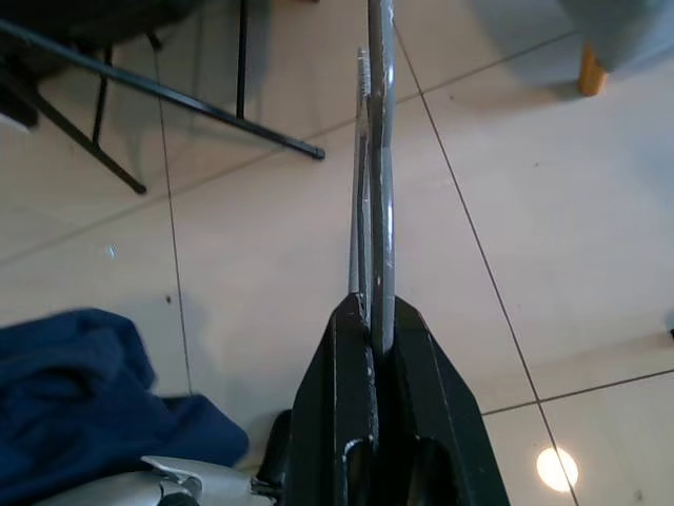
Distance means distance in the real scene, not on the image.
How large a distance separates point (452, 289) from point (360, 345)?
0.660 m

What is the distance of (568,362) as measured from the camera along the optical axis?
0.628m

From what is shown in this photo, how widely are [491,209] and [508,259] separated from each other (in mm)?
94

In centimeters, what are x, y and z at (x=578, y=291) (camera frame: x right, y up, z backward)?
(37.4, -6.8, -65.5)

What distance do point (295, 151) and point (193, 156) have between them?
0.239 meters

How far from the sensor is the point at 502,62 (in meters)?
0.826

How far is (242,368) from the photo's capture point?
2.618ft

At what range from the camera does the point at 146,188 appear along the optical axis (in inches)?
38.58

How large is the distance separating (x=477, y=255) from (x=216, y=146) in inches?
23.53

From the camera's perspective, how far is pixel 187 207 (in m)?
0.908

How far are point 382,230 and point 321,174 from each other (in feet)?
2.576

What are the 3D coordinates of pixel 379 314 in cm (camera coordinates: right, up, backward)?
(0.8, -1.2, -7.7)

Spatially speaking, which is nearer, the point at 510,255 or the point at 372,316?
the point at 372,316

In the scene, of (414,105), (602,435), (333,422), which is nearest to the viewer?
(333,422)

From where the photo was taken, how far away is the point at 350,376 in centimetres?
7.1

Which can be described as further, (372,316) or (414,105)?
(414,105)

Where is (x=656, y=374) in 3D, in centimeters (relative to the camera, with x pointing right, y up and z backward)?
(45.3, -18.0, -59.9)

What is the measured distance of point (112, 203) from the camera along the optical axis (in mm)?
1026

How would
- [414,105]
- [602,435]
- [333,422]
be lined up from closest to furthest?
[333,422], [602,435], [414,105]

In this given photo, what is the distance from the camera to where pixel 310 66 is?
3.018 feet

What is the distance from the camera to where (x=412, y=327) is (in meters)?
0.081

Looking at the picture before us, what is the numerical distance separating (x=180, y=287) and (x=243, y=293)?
151 mm

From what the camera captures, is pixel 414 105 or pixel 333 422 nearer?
pixel 333 422
